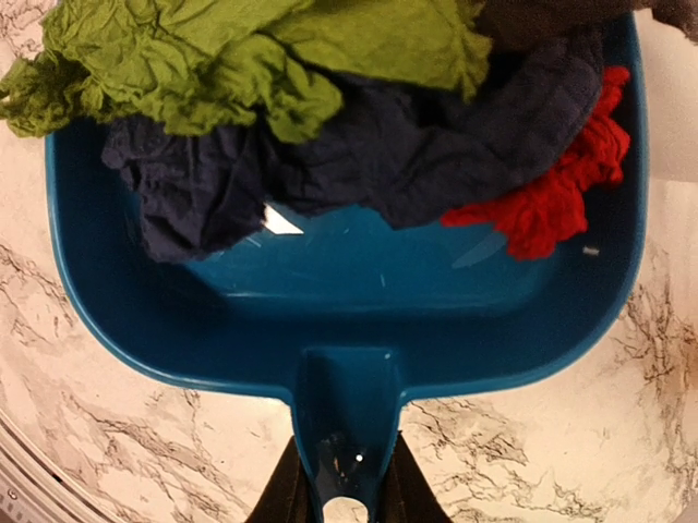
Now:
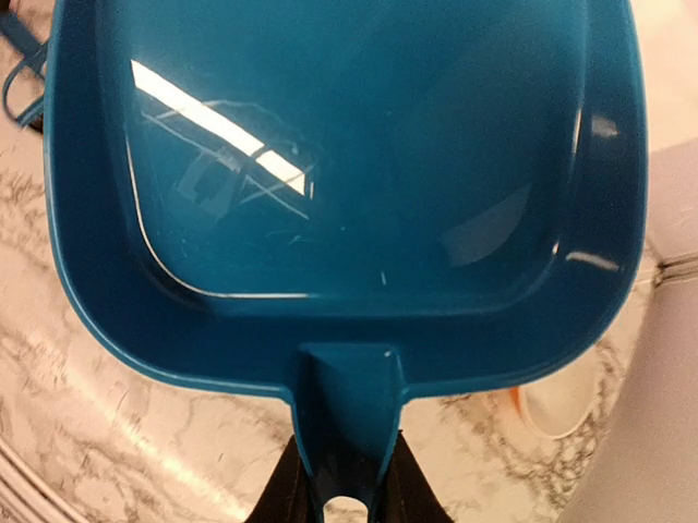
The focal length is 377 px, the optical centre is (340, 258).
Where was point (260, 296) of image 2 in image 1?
moved
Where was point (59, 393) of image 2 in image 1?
[63, 345]
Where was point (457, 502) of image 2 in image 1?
[613, 501]
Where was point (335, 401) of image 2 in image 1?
moved
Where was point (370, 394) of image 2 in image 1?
moved
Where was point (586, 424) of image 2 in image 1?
out of view
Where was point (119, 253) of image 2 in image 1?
on the gripper
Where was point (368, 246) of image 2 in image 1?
moved
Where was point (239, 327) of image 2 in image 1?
on the gripper
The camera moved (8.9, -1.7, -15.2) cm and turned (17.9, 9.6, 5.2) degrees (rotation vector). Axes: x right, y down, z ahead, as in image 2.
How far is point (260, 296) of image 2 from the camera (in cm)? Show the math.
In image 1: it moved, so can't triangulate
Estimated depth ≈ 8.1 cm
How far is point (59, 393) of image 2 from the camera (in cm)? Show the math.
In image 1: (63, 345)
Lens distortion: too large to triangulate
Estimated depth ≈ 26.8 cm
